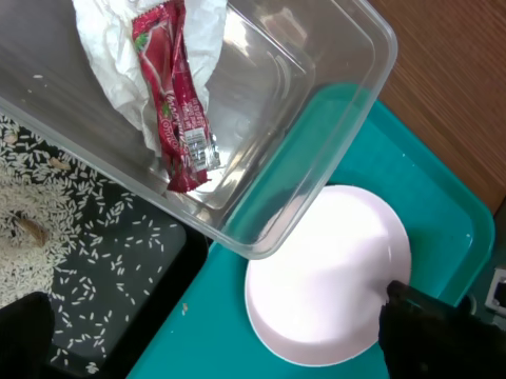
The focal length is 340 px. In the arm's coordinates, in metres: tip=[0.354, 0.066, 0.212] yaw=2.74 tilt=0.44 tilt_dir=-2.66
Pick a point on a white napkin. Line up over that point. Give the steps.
White napkin: pixel (105, 16)
Where the gripper would land: (146, 200)
Error right in the picture ≈ -0.030 m
Error up in the picture ≈ 0.137 m
Picture right, in the arm's axes = (cos(yaw), sin(yaw)) = (cos(2.74), sin(2.74)) = (-0.920, 0.391)
Picture up, in the arm's axes = (-sin(yaw), cos(yaw)) = (-0.391, -0.920)
Move = error right · picture right + error up · picture up = -0.030 · (-0.920, 0.391) + 0.137 · (-0.391, -0.920) = (-0.026, -0.138) m
New position = tip + move = (0.354, 0.066) + (-0.026, -0.138) = (0.328, -0.072) m
Distance to move = √((-0.026)² + (-0.138)²) = 0.140 m
Lined up before moving (within 0.02 m)? 0.140 ≥ 0.02, so no
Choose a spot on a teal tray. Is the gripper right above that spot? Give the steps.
Teal tray: pixel (207, 345)
Where the gripper would land: (146, 200)
Error right in the picture ≈ 0.055 m
Error up in the picture ≈ -0.145 m
Picture right, in the arm's axes = (cos(yaw), sin(yaw)) = (cos(2.74), sin(2.74)) = (-0.920, 0.391)
Picture up, in the arm's axes = (-sin(yaw), cos(yaw)) = (-0.391, -0.920)
Move = error right · picture right + error up · picture up = 0.055 · (-0.920, 0.391) + (-0.145) · (-0.391, -0.920) = (0.006, 0.155) m
New position = tip + move = (0.354, 0.066) + (0.006, 0.155) = (0.360, 0.221) m
Distance to move = √(0.006² + 0.155²) = 0.155 m
Lined up (within 0.02 m)? 0.155 ≥ 0.02, so no
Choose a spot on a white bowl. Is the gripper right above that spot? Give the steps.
White bowl: pixel (316, 296)
Where the gripper would land: (146, 200)
Error right in the picture ≈ 0.174 m
Error up in the picture ≈ -0.108 m
Picture right, in the arm's axes = (cos(yaw), sin(yaw)) = (cos(2.74), sin(2.74)) = (-0.920, 0.391)
Picture up, in the arm's axes = (-sin(yaw), cos(yaw)) = (-0.391, -0.920)
Move = error right · picture right + error up · picture up = 0.174 · (-0.920, 0.391) + (-0.108) · (-0.391, -0.920) = (-0.118, 0.167) m
New position = tip + move = (0.354, 0.066) + (-0.118, 0.167) = (0.236, 0.233) m
Distance to move = √((-0.118)² + 0.167²) = 0.204 m
Lined up (within 0.02 m)? 0.204 ≥ 0.02, so no
